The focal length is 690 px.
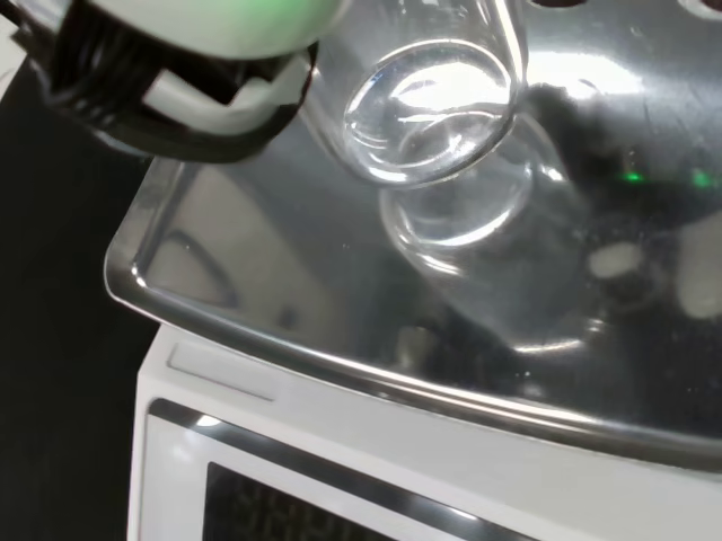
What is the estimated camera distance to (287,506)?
0.578ft

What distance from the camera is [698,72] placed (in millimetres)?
152

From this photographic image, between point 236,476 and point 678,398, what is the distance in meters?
0.112

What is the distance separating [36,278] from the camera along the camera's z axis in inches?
12.91

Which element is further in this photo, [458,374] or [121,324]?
[121,324]

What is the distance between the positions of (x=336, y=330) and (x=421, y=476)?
38 millimetres

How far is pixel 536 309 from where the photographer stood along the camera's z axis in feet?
0.473

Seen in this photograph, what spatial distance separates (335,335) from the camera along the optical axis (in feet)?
0.524

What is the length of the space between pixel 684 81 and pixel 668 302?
0.172ft

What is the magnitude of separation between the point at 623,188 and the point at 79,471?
23.0 centimetres

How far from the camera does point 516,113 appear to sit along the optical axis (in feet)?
0.548

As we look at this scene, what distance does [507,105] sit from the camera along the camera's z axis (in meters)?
0.168

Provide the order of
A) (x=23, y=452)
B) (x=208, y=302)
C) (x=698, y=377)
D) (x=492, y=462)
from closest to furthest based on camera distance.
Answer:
(x=698, y=377) < (x=492, y=462) < (x=208, y=302) < (x=23, y=452)

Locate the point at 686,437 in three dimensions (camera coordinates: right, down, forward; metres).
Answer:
(0.057, 0.029, 0.122)

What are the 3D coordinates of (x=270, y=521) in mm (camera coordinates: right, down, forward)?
(-24, 65, 180)

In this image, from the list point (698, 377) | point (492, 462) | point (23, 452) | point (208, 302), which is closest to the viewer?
point (698, 377)

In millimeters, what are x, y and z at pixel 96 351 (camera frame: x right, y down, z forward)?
(-114, 34, 295)

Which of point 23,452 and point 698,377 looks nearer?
point 698,377

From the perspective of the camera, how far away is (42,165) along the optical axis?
362 millimetres

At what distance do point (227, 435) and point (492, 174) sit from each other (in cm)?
9.7

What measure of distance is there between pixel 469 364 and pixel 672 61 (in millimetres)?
82

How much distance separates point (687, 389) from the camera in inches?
4.97

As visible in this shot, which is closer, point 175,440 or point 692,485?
point 692,485
